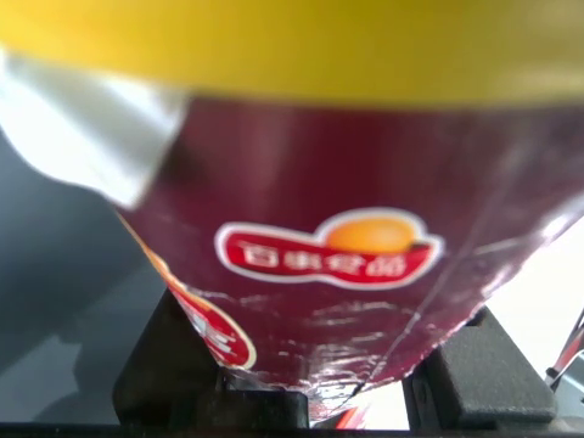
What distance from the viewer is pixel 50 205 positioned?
244mm

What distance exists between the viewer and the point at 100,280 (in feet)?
0.74

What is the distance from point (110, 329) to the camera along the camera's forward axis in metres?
0.21

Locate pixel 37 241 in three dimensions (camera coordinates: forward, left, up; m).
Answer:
(0.228, 0.152, -0.013)

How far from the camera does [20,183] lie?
250 millimetres

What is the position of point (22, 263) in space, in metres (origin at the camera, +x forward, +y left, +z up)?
(0.219, 0.155, -0.026)

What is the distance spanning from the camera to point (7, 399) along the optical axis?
181 mm

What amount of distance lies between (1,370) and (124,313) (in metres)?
0.06

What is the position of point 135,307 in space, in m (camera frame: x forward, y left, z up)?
(0.221, 0.089, -0.050)

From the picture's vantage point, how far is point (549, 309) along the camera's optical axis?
450mm

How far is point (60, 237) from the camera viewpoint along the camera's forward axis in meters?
0.23

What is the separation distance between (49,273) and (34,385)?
0.06 metres

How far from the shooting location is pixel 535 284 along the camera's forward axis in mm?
464

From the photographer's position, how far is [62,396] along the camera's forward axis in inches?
7.39
